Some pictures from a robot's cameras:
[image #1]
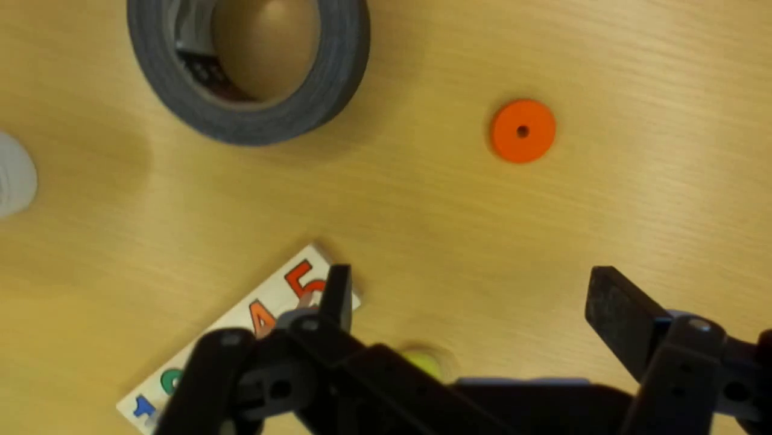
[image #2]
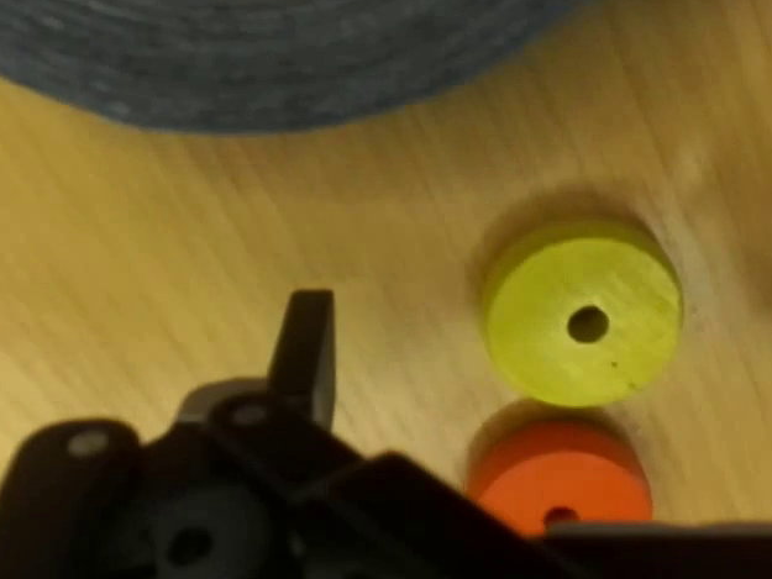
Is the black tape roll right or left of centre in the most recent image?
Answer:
Left
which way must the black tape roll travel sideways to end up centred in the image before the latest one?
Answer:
Right
